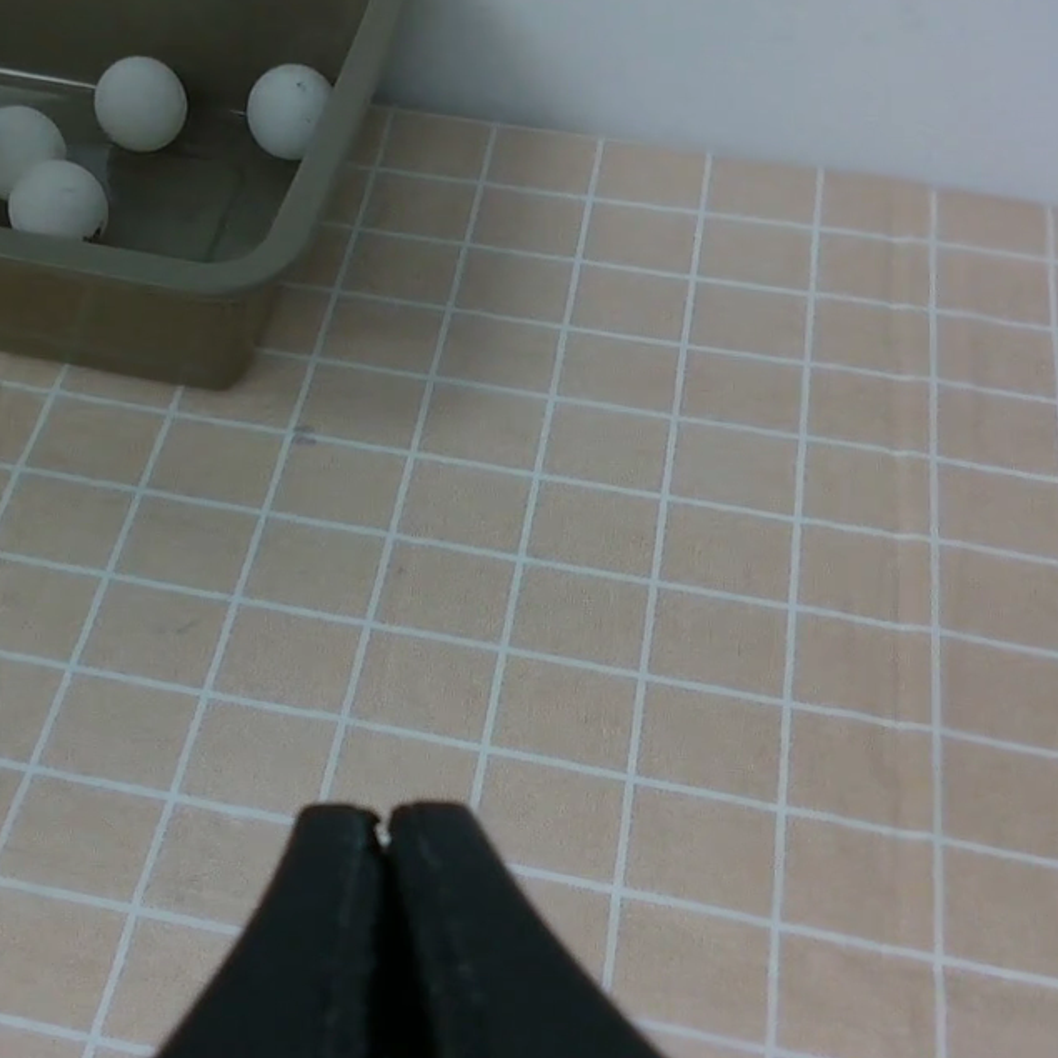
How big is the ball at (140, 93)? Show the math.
Actual span ≈ 3.9 cm
Opposite edges: (140, 57), (140, 150)
Span in pixels = 150 - 57 = 93 px
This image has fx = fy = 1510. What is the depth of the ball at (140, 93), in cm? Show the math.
Depth = focal length * actual span / span in pixels = 1510 * 3.9 / 93 = 63.3 cm
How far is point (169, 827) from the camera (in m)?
0.48
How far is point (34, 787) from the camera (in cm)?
48.9
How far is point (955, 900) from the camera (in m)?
0.46
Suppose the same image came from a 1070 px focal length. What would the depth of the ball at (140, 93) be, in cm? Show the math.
Depth = focal length * actual span / span in pixels = 1070 * 3.9 / 93 = 44.9 cm
